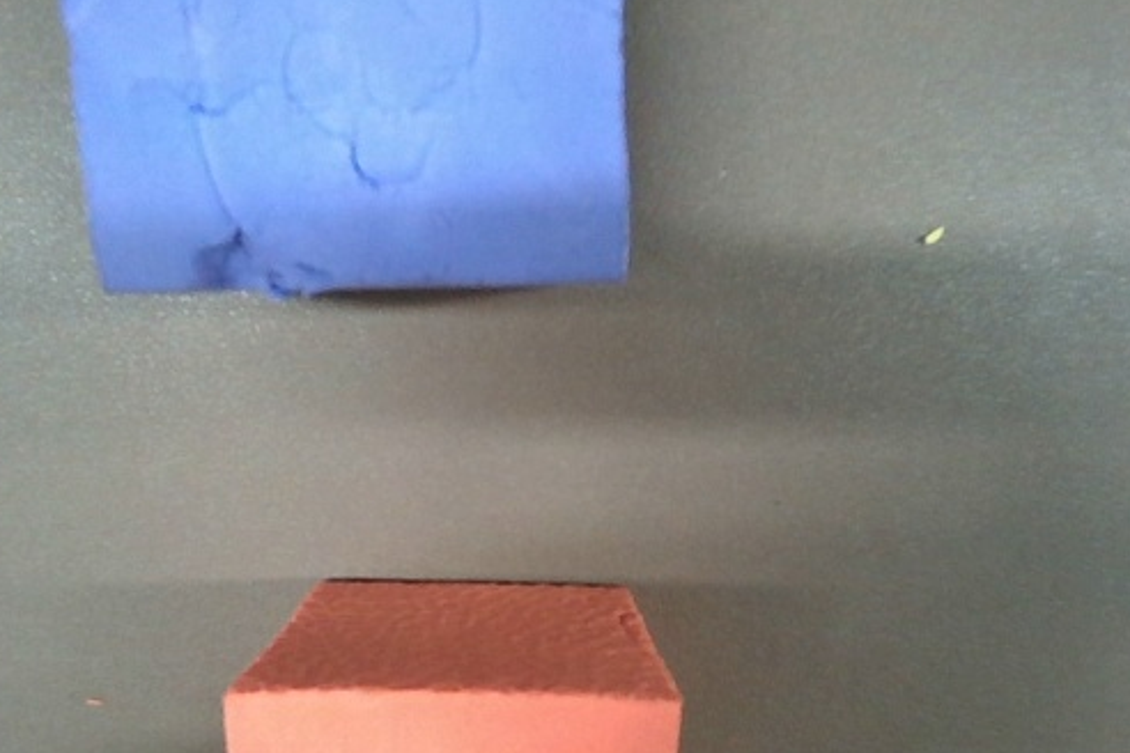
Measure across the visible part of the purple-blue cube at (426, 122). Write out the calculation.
Physical size ≈ 6.0 cm
Edge pixels: (76, 122), (625, 122)
Size in pixels = 625 - 76 = 549 px
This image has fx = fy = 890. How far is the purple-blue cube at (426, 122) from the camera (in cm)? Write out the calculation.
Distance = focal length * physical size / size in pixels = 890 * 6.0 / 549 = 9.7 cm
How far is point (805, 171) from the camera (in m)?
0.155
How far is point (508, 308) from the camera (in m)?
0.162
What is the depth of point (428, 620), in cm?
14.9
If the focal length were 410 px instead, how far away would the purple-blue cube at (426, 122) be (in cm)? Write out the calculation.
Distance = focal length * physical size / size in pixels = 410 * 6.0 / 549 = 4.5 cm
